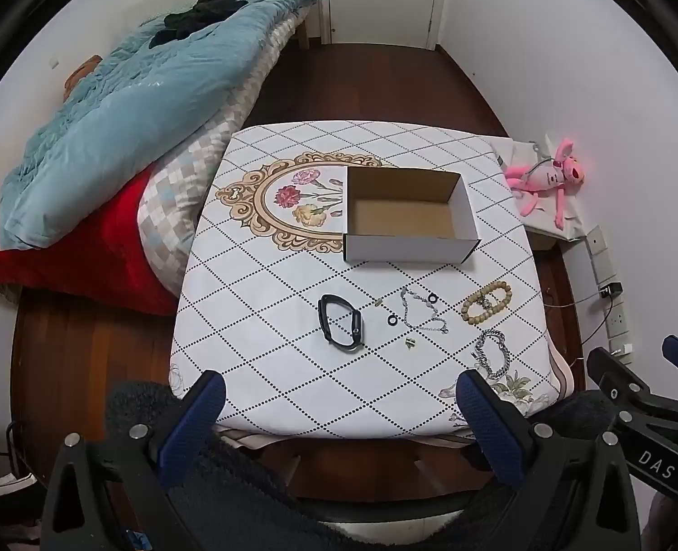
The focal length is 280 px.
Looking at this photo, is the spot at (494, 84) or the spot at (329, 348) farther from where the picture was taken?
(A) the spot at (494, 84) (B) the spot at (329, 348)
A
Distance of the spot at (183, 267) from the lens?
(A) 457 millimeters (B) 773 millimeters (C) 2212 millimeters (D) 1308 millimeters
A
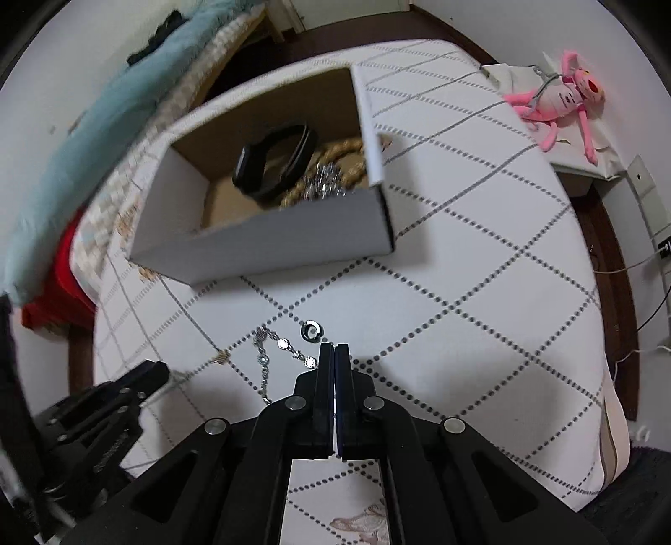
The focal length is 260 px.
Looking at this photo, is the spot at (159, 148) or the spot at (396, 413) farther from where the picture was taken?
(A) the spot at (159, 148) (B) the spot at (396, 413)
A
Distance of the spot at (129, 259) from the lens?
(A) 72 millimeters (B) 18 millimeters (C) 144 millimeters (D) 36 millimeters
C
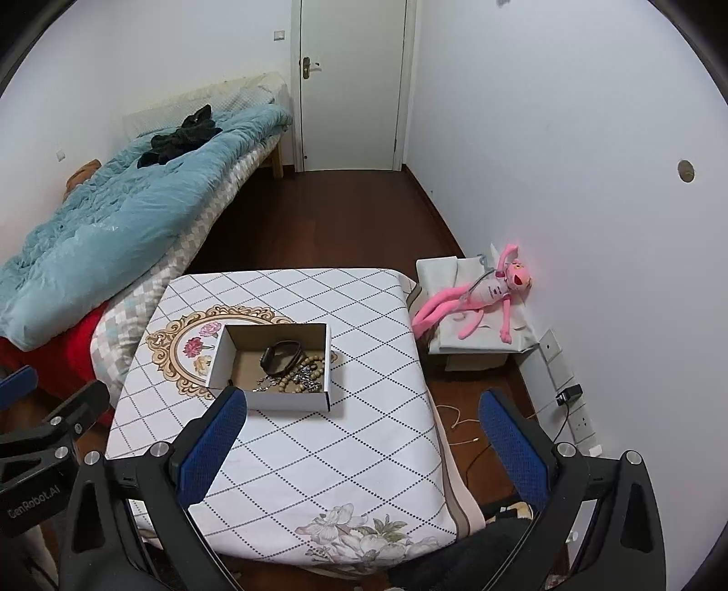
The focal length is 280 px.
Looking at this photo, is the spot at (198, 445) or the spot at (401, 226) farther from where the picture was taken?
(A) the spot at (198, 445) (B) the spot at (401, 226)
B
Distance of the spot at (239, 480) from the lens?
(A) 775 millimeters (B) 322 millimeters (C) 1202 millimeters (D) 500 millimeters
B
